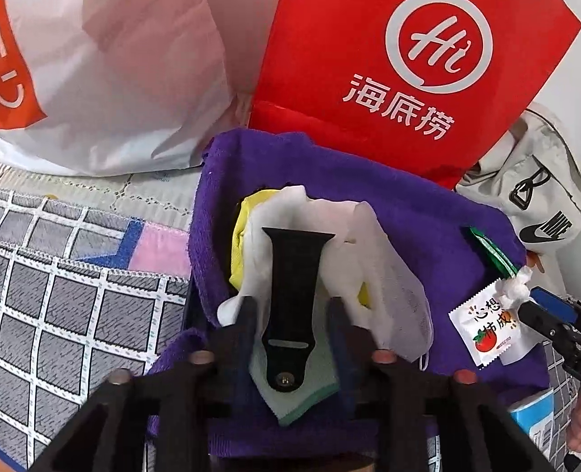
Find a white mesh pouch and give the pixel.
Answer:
[386, 282]

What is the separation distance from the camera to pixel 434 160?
229 millimetres

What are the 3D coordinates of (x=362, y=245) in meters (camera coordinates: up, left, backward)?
(-0.005, -0.033, -0.123)

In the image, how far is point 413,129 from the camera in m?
0.204

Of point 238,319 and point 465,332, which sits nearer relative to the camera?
point 238,319

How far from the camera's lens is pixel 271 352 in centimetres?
13.8

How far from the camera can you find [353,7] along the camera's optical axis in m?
0.127

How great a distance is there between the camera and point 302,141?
205 mm

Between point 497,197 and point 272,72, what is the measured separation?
0.928ft

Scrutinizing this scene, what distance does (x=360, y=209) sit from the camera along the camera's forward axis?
0.133 metres

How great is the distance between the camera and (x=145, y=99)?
0.131 metres

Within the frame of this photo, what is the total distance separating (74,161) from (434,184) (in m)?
0.303

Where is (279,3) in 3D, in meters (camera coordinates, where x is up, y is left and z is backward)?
(0.151, 0.007, -0.133)

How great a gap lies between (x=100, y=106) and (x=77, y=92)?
19 mm

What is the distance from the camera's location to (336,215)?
0.422 feet

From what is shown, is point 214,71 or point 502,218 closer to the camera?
point 214,71

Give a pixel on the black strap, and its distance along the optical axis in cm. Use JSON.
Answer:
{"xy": [292, 282], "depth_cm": 12.8}

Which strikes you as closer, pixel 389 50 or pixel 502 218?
pixel 389 50

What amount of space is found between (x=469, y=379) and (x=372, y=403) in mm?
31
